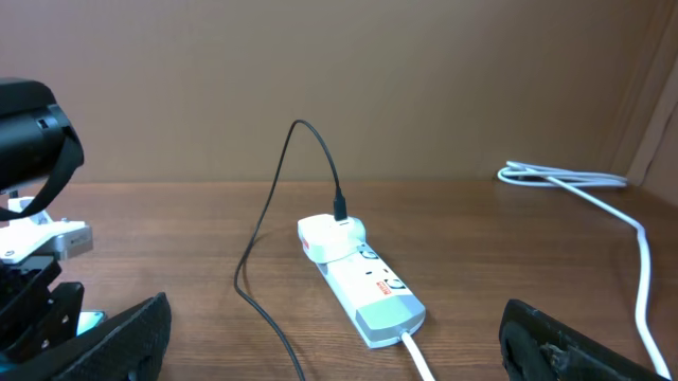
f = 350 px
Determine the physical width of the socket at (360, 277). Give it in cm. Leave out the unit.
6.6

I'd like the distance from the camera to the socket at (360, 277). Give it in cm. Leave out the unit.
35.7

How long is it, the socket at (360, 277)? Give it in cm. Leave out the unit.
15.9

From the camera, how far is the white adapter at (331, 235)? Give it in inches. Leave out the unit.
14.7

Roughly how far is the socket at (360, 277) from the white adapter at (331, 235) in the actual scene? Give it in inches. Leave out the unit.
2.2

